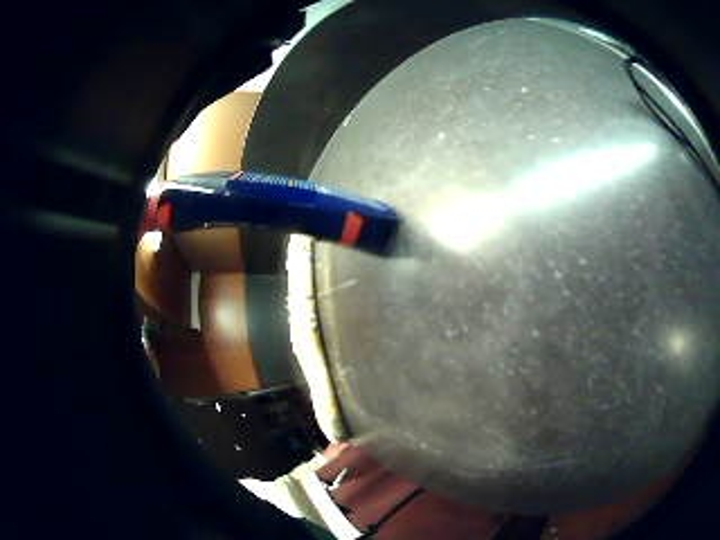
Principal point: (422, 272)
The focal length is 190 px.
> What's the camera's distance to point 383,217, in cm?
12.0 centimeters or so.
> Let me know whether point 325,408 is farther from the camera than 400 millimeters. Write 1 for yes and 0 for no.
0
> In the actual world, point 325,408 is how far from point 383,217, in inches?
I get 11.3 inches.
